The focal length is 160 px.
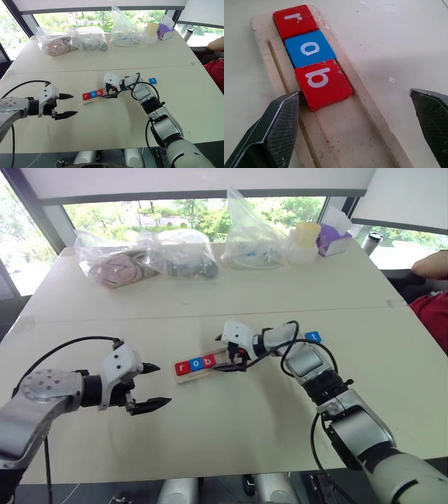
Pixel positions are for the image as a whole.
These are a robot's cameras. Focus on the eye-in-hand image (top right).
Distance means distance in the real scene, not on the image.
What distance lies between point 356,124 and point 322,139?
25 mm

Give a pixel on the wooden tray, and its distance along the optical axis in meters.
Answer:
(347,146), 0.098 meters

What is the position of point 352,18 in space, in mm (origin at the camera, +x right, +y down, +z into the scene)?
(17, -67, 159)

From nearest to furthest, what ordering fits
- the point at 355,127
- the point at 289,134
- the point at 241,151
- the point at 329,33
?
the point at 241,151, the point at 289,134, the point at 355,127, the point at 329,33

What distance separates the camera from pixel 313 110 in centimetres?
10.2

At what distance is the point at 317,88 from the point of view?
0.104 metres

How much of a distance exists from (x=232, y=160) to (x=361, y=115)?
7.8cm

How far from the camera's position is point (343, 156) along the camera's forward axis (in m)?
0.095

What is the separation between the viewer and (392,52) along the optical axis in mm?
144

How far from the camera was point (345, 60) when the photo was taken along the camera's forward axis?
127 mm

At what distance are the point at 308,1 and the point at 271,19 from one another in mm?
47

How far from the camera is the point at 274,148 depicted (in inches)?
2.39

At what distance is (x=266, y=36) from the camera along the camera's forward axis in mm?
131

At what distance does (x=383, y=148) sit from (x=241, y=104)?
0.333ft

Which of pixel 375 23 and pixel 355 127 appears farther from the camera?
pixel 375 23

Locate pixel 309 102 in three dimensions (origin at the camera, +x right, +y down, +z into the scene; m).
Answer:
(-0.017, 0.012, 0.099)

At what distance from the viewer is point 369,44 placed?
0.146 m

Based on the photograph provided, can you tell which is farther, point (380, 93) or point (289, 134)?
point (380, 93)
